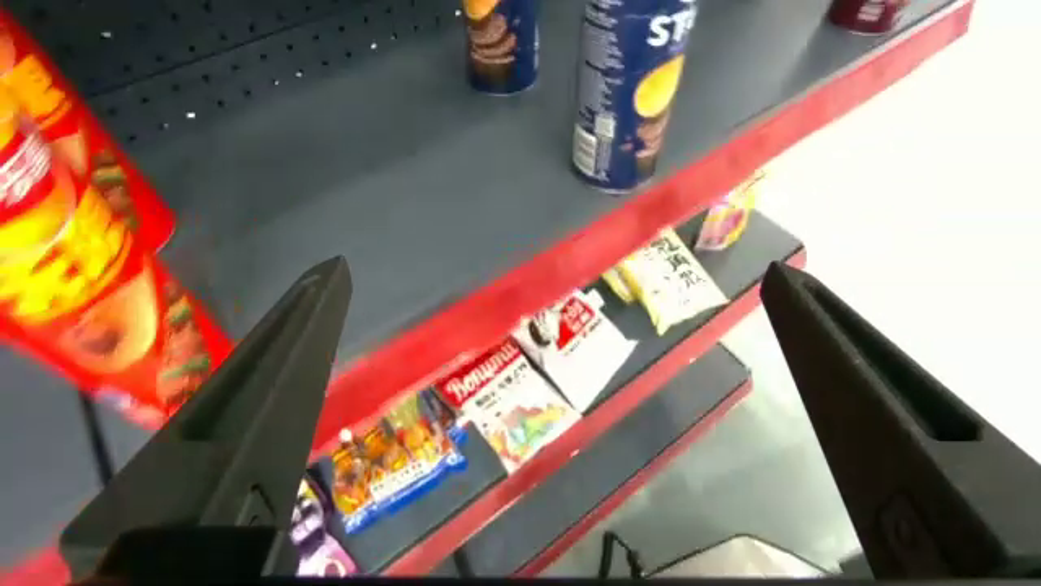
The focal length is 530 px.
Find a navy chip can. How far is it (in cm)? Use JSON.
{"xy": [635, 31], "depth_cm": 29.9}
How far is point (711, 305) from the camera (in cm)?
82.2
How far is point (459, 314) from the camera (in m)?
0.328
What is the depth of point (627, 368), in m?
0.770
